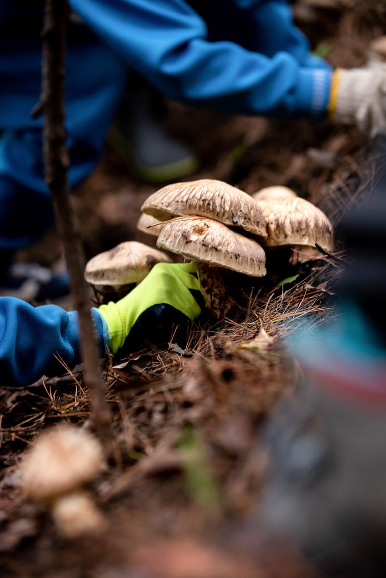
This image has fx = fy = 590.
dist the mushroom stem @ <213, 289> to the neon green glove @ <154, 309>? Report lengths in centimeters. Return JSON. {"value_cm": 6.9}
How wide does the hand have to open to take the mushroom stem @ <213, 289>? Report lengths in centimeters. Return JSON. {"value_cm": 2.8}
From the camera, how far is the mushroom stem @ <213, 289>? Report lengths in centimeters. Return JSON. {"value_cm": 65.4}
